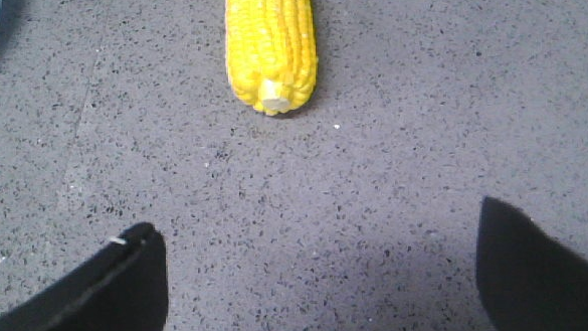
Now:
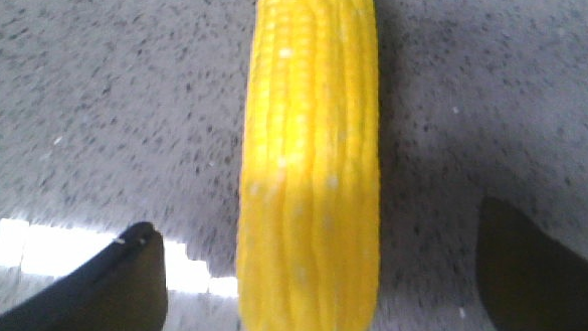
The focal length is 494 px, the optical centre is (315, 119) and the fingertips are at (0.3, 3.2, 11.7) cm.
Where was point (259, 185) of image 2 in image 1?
[235, 4]
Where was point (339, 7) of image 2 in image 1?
out of view
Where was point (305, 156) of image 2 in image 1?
out of view
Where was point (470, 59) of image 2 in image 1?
out of view
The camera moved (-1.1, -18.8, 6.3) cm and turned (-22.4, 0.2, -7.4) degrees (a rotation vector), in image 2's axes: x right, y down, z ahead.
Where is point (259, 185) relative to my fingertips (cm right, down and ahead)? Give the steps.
Match in image 1: (235, 4)
Lens distortion: small
With the camera's turn undone = (235, 4) rotated by (22.4, -0.2, 7.4) degrees = (250, -246)
Parallax in y = -246 - 185 = -431 px
Pixels from centre = -246 - 119 = -365 px
Depth = (focal length · move down - pixels from centre · move ahead) / parallax = (494 · (-18.8) - (-365) · 6.3) / (-431) = (-9287.2 - (-2299.5)) / (-431) = -6987.7 / (-431) = 16.2 cm
Right of the camera = (x - centre x) · depth / focal length = (259 - 315) · 16.2 / 494 = -1.8 cm
Down from the camera = (y - centre y) · depth / focal length = (185 - 119) · 16.2 / 494 = 2.2 cm
Offset = (right, down, depth) - fingertips = (-1.8, 2.2, 16.2) - (0.3, 3.2, 11.7) = (-2.1, -1.0, 4.5) cm
Would the fingertips close on that exact spot? no
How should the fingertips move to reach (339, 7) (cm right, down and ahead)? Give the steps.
Match in image 1: out of view, so can't triangulate
Depth by eye ≈ 17.1 cm
Right of the camera = (x - centre x) · depth / focal length = (339 - 315) · 17.1 / 494 = 0.8 cm
Down from the camera = (y - centre y) · depth / focal length = (7 - 119) · 17.1 / 494 = -3.9 cm
Offset = (right, down, depth) - fingertips = (0.8, -3.9, 17.1) - (0.3, 3.2, 11.7) = (0.5, -7.1, 5.4) cm
Would the fingertips close on that exact spot? no
